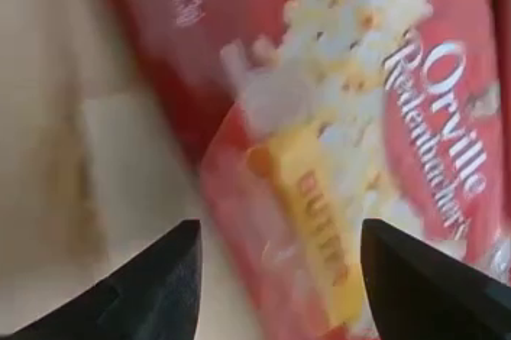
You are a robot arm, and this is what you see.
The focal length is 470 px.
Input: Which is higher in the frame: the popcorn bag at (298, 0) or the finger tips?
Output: The popcorn bag at (298, 0).
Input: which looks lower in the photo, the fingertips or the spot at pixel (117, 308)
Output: The spot at pixel (117, 308).
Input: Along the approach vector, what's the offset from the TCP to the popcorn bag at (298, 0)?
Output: 0.010 meters.
